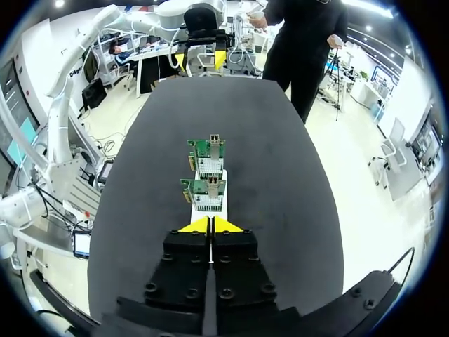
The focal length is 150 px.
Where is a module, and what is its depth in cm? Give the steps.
Pixel: (206, 158)
Endpoints: (189, 156), (223, 156)
Span in pixels = 223 - 189 = 34 px
Actual span: about 6.5 cm
Distance = focal length * actual span / span in pixels = 150 * 6.5 / 34 = 28.7 cm
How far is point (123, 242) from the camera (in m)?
0.270
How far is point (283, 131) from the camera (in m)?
0.460
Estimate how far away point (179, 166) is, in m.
0.395
